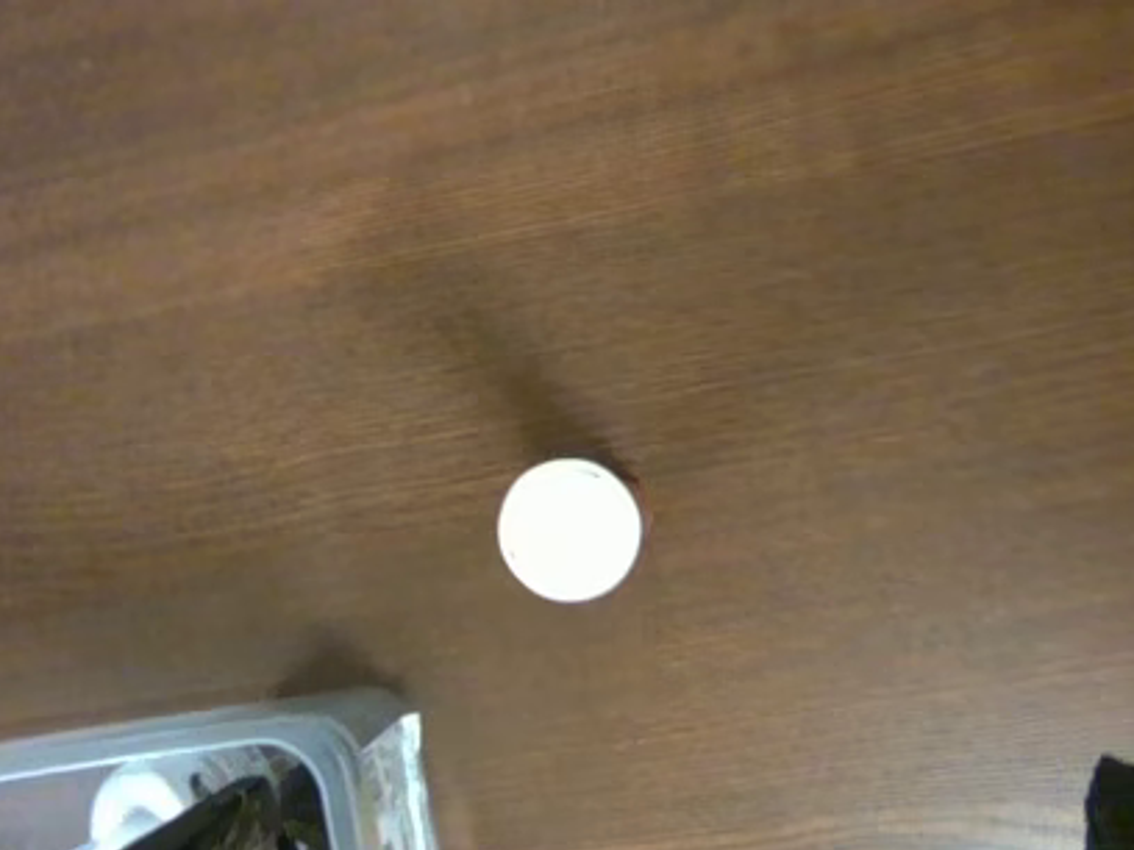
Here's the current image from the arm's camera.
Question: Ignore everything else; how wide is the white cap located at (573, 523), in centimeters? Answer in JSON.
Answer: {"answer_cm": 3.5}

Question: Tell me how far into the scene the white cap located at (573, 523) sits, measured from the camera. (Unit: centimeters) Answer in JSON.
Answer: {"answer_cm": 22.1}

